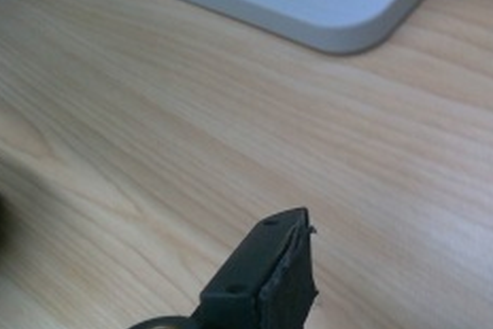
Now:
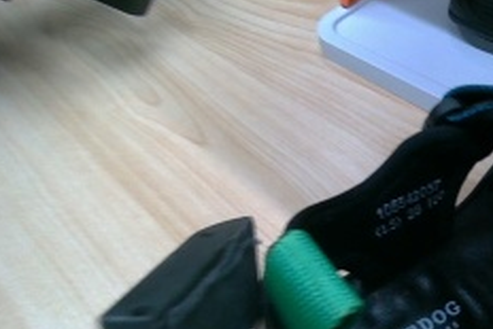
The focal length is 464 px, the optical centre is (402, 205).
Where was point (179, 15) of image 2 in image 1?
out of view
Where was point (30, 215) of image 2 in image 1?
out of view
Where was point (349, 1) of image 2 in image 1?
out of view
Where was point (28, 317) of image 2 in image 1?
out of view
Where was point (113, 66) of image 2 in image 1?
out of view
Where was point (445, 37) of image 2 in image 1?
out of view
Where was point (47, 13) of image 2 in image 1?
out of view
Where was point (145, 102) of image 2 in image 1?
out of view
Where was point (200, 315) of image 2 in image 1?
on the gripper
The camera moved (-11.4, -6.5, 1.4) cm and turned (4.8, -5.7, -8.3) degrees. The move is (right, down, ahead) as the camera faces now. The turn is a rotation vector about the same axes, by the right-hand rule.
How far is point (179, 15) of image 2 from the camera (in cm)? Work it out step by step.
Match in image 1: out of view, so can't triangulate
Estimated depth ≈ 31.0 cm
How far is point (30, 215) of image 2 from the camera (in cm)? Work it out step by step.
Match in image 1: out of view, so can't triangulate
Estimated depth ≈ 21.5 cm
